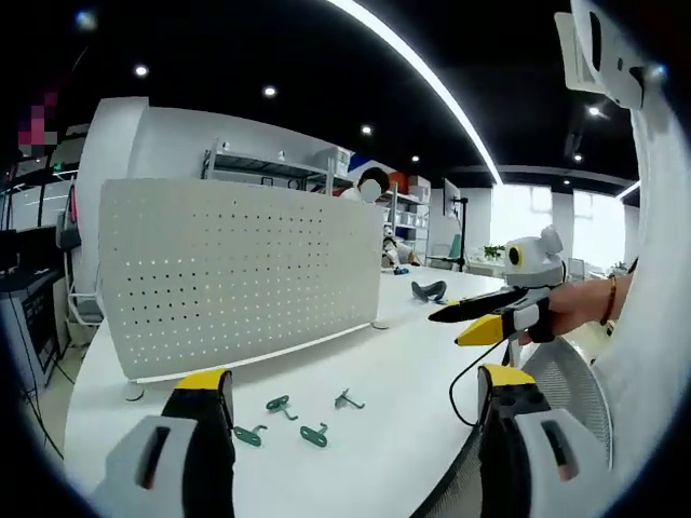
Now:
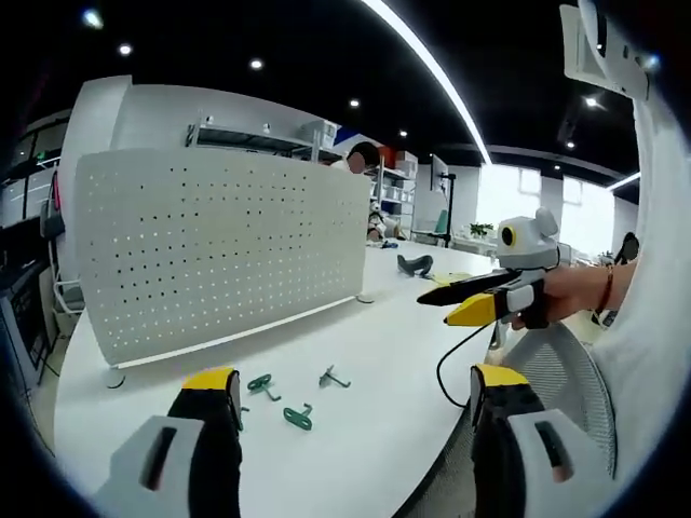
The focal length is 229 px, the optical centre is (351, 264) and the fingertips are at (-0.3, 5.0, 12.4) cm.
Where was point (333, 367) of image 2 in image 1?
[348, 390]
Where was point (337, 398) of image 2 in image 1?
[352, 419]
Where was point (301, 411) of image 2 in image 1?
[317, 429]
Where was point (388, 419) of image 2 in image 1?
[399, 438]
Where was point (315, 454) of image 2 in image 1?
[330, 469]
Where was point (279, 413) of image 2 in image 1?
[296, 432]
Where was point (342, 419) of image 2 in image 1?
[357, 439]
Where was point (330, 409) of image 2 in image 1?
[346, 429]
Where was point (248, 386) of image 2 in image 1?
[267, 406]
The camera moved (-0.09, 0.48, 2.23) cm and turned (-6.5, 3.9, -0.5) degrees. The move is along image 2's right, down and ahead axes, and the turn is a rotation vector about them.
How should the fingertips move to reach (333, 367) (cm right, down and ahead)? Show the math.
Match in image 1: (348, 390)
Lens distortion: too large to triangulate
Estimated depth ≈ 35.3 cm
Right of the camera ≈ -3.0 cm
Down from the camera ≈ 17.1 cm
From the fingertips = (right, down, depth) − fingertips = (-3.0, 17.1, 35.3) − (-0.3, 5.0, 12.4) = (-2.7, 12.1, 22.9) cm
If I closed now, would that point be between the fingertips? no
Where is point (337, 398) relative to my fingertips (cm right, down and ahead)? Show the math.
Match in image 1: (352, 419)
Lens distortion: too large to triangulate
Estimated depth ≈ 30.2 cm
Right of the camera ≈ -2.1 cm
Down from the camera ≈ 20.2 cm
From the fingertips = (right, down, depth) − fingertips = (-2.1, 20.2, 30.2) − (-0.3, 5.0, 12.4) = (-1.8, 15.2, 17.8) cm
If I closed now, would that point be between the fingertips? no
